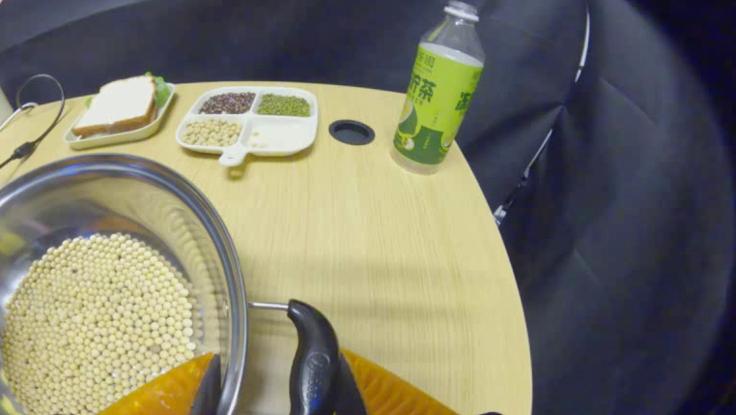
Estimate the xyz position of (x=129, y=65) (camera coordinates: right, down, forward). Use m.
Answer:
(-0.442, -0.357, 0.432)

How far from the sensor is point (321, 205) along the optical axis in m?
0.281

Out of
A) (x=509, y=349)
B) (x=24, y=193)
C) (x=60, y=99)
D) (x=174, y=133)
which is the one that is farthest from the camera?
(x=60, y=99)

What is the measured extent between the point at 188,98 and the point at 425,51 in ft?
1.148

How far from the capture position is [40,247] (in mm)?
142

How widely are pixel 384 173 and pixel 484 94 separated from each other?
1.485 ft

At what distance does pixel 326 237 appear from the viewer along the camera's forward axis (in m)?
0.257

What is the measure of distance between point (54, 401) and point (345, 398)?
0.201 m

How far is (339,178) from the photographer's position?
0.313 m

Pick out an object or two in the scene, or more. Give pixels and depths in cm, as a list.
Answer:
- pot (85, 289): 14.8 cm

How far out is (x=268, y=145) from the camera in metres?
0.312

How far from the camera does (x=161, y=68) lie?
0.465 m

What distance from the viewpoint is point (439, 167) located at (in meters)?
0.362

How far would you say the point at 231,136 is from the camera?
312 millimetres

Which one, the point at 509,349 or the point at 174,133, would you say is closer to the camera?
the point at 509,349

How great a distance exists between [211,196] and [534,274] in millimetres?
784

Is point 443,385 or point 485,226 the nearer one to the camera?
point 443,385

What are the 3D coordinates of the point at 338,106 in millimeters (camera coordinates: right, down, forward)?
(-34, -163, 426)
